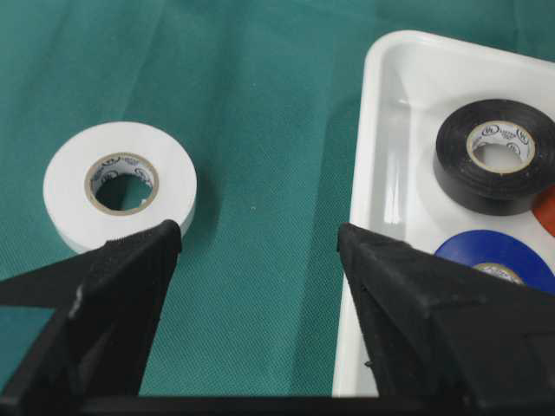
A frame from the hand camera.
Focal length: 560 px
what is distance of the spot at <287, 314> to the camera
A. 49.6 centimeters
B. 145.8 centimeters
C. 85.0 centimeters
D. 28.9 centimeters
D. 28.9 centimeters
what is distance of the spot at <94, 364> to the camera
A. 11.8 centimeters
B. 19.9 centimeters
A. 11.8 centimeters
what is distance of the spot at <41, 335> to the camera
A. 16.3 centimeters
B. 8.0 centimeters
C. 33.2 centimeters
B. 8.0 centimeters
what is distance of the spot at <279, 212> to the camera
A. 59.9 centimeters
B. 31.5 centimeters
B. 31.5 centimeters
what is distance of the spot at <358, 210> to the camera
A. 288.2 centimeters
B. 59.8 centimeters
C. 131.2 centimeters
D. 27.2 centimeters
D. 27.2 centimeters
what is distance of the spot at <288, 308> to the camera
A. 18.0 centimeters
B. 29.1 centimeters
B. 29.1 centimeters
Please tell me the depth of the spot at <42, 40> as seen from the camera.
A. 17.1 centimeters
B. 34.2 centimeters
B. 34.2 centimeters
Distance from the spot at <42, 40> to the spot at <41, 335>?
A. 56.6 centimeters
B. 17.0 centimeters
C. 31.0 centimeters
C. 31.0 centimeters
